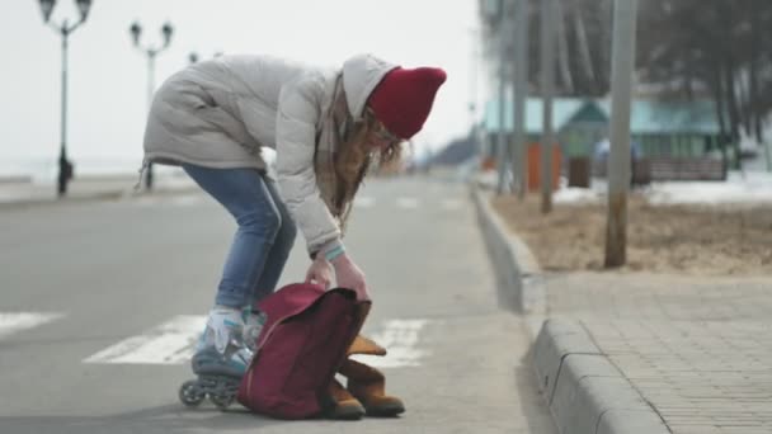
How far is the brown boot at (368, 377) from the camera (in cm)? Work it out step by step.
Endpoints: (360, 334), (387, 417)
Actual size ≈ 33.6 cm
Size in pixels = √((387 − 360)² + (417 − 334)²) = 87 px
Focal length ≈ 1590 px
Depth = focal length × actual size / size in pixels = 1590 × 33.6 / 87 = 614.1 cm
